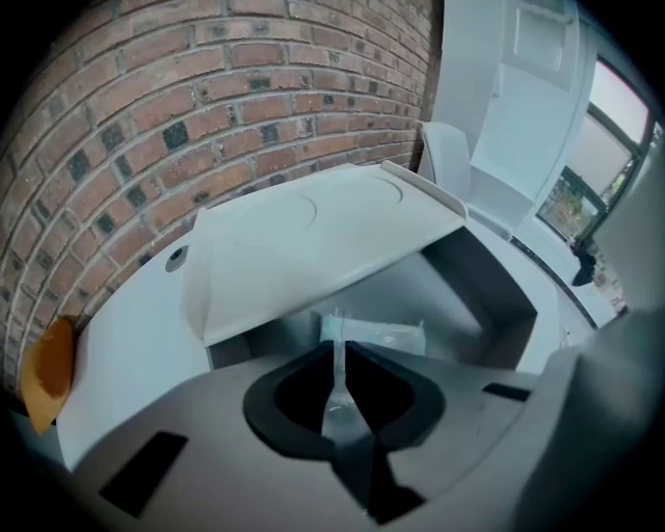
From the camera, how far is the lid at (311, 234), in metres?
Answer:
0.116 m
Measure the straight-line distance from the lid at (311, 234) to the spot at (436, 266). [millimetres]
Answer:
151 mm
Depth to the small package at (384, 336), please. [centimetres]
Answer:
12.9 cm
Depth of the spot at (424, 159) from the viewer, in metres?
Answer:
0.710 m
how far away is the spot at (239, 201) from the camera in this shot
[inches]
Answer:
5.9 in
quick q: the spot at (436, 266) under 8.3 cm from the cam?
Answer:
No
